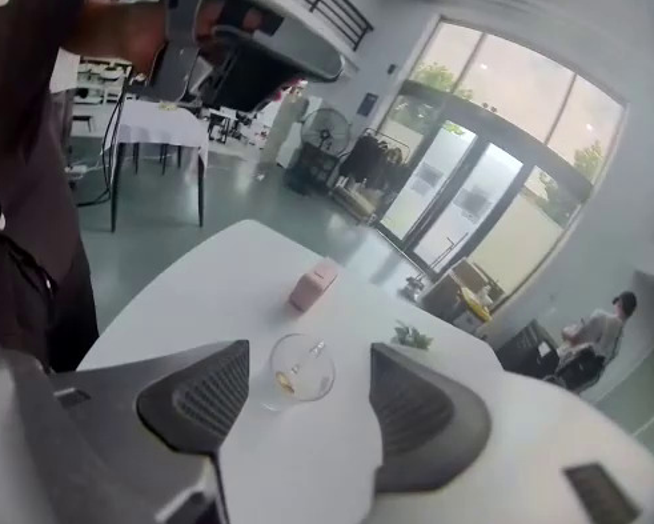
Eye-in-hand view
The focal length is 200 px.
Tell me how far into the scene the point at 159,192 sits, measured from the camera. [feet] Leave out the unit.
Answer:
4.9
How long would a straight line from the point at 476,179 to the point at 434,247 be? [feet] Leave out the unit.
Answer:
4.1
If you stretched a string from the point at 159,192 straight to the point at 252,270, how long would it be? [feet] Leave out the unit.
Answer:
6.3
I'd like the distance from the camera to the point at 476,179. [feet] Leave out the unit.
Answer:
8.4
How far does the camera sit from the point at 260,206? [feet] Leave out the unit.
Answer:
7.6
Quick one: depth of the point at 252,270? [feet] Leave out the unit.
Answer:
1.4
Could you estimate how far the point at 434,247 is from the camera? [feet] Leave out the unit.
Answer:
10.3
